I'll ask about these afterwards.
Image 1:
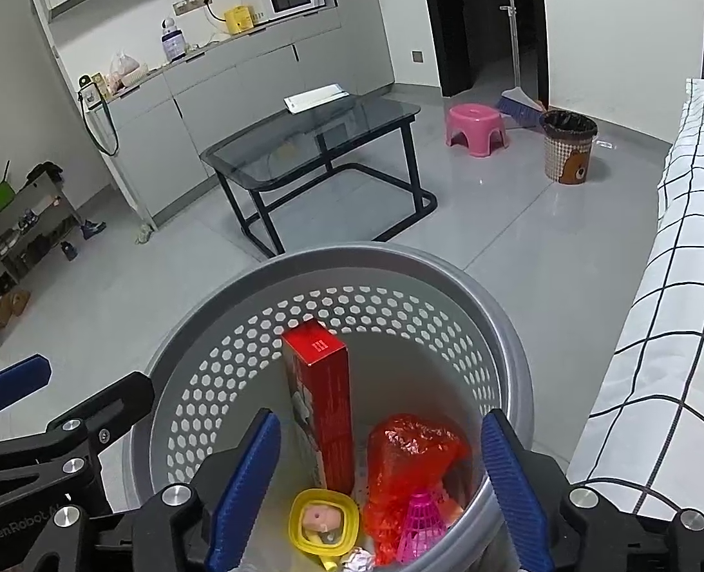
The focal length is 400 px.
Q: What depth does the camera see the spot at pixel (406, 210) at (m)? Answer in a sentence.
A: The depth of the spot at pixel (406, 210) is 1.60 m.
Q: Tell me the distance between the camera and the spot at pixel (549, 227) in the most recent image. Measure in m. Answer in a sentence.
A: The spot at pixel (549, 227) in the most recent image is at a depth of 1.34 m.
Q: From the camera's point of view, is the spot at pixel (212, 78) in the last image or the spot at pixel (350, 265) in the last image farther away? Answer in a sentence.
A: Of the spot at pixel (350, 265) in the last image and the spot at pixel (212, 78) in the last image, the one sitting further away is the spot at pixel (212, 78) in the last image.
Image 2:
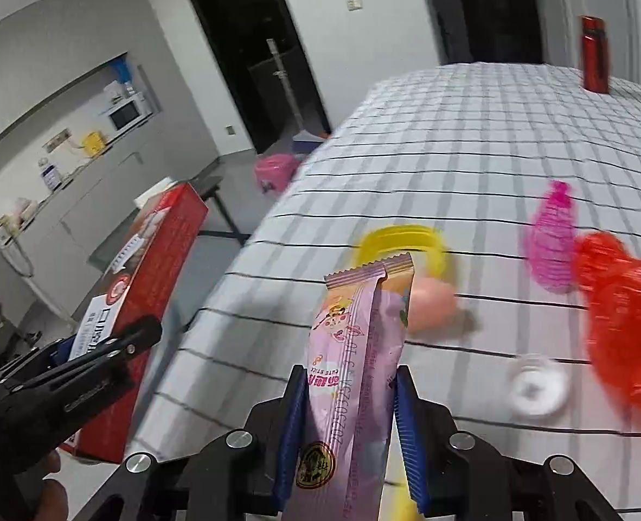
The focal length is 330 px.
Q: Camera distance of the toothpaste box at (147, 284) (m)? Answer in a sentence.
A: The camera sees the toothpaste box at (147, 284) at a depth of 0.20 m.
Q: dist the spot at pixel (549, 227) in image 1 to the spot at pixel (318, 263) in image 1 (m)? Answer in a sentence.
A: The direct distance between the spot at pixel (549, 227) in image 1 and the spot at pixel (318, 263) in image 1 works out to 1.29 m.
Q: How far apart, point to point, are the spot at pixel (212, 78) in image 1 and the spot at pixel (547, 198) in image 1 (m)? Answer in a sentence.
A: Taking depth into account, the spot at pixel (212, 78) in image 1 and the spot at pixel (547, 198) in image 1 are 1.86 m apart.
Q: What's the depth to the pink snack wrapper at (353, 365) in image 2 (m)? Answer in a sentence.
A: The picture puts the pink snack wrapper at (353, 365) in image 2 at a depth of 0.11 m.
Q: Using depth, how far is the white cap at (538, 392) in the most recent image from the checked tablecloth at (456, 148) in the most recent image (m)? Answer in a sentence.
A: The checked tablecloth at (456, 148) in the most recent image lies at a distance from the white cap at (538, 392) in the most recent image of about 0.33 m.
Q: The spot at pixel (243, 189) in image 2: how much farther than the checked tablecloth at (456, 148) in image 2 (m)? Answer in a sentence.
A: Measured from the camera, the spot at pixel (243, 189) in image 2 sits behind the checked tablecloth at (456, 148) in image 2 by 2.04 m.
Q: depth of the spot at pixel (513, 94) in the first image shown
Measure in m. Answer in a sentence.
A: The range from the camera to the spot at pixel (513, 94) in the first image shown is 1.86 m.
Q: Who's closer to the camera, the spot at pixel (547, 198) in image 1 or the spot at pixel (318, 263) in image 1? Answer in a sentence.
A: Depth-wise, of the spot at pixel (547, 198) in image 1 and the spot at pixel (318, 263) in image 1, the nearer is the spot at pixel (318, 263) in image 1.
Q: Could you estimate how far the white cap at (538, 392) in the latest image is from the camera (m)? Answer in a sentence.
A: The white cap at (538, 392) in the latest image sits 0.15 m from the camera.
